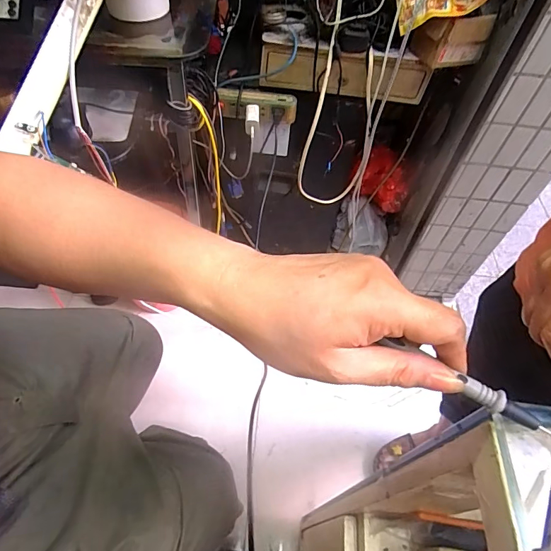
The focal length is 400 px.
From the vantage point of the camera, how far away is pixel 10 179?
11.47 inches

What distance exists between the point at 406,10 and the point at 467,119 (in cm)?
25.9

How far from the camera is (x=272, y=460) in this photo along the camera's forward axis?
41.64 inches

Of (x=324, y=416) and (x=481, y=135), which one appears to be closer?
(x=481, y=135)

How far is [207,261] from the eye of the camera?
0.249m

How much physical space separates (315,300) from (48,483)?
430 millimetres

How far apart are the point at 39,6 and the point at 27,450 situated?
785 mm

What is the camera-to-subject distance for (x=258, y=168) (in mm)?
1032

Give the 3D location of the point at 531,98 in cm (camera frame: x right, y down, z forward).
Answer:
(50.1, -34.8, 78.5)

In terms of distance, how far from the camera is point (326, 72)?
2.569ft

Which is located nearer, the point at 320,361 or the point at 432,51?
the point at 320,361

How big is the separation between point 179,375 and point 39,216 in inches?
40.59

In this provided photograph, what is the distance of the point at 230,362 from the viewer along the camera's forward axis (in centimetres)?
122.7

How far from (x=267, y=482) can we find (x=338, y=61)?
3.157 ft

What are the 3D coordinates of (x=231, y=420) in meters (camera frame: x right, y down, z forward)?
(-0.129, 0.420, 1.187)

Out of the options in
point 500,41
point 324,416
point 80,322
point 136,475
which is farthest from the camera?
point 324,416

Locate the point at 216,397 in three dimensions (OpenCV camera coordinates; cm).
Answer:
(-17.8, 36.2, 121.6)

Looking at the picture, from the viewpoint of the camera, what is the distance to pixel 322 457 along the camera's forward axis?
3.474 ft

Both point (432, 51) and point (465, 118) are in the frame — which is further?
point (465, 118)

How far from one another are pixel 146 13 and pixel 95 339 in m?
0.558

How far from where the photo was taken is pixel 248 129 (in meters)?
0.839

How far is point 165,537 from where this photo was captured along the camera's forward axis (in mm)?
428

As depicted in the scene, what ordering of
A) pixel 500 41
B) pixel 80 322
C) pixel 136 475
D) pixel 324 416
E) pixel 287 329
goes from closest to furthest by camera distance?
pixel 287 329, pixel 136 475, pixel 80 322, pixel 500 41, pixel 324 416
